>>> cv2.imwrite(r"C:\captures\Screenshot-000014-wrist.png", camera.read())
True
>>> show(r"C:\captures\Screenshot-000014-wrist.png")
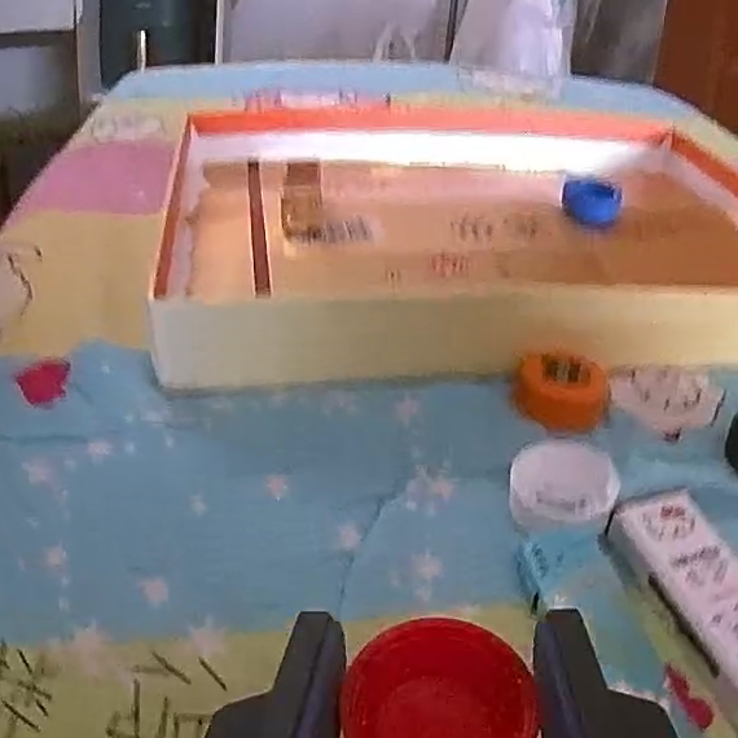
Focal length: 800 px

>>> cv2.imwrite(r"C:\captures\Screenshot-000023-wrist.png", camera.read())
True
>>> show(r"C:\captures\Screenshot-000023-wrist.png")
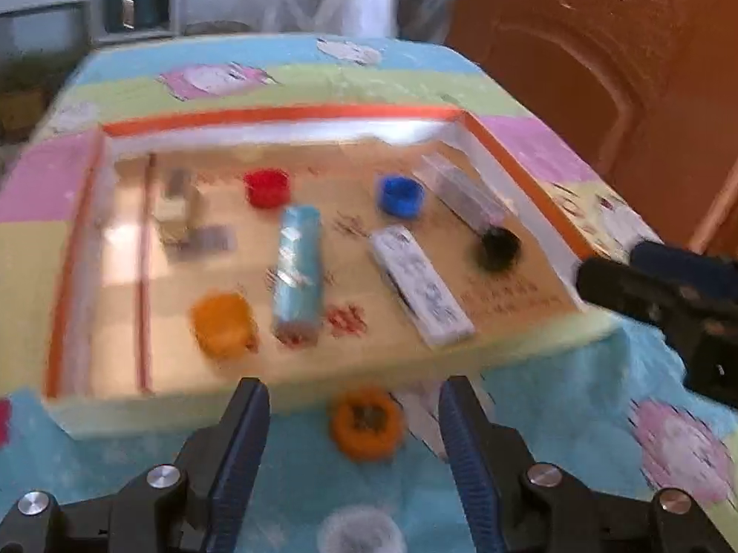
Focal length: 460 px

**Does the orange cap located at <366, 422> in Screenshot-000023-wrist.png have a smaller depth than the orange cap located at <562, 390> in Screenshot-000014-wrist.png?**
yes

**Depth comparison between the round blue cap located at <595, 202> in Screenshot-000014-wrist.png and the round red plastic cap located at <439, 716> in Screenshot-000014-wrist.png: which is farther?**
the round blue cap

